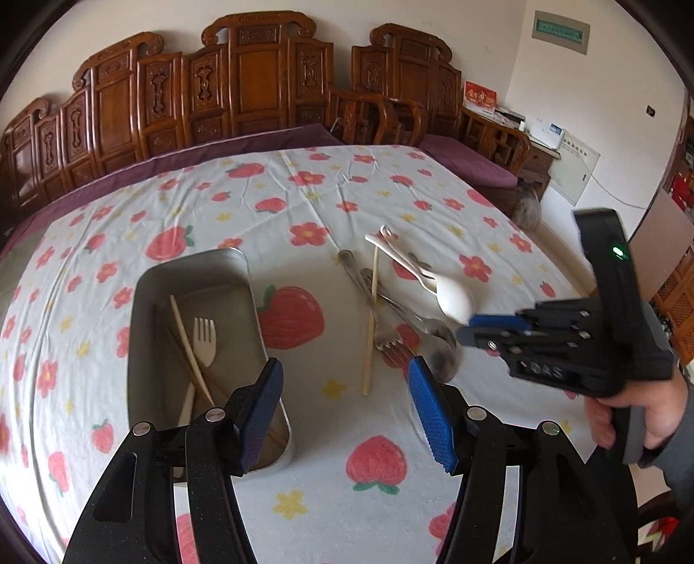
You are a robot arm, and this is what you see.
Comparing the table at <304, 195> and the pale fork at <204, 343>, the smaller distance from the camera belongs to the pale fork.
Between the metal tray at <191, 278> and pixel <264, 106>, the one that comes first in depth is the metal tray at <191, 278>.
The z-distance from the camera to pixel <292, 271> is 31 centimeters.
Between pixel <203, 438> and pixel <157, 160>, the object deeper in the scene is pixel <157, 160>.
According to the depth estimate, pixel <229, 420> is 8 centimeters from the camera.
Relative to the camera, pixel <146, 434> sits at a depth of 6 centimeters.
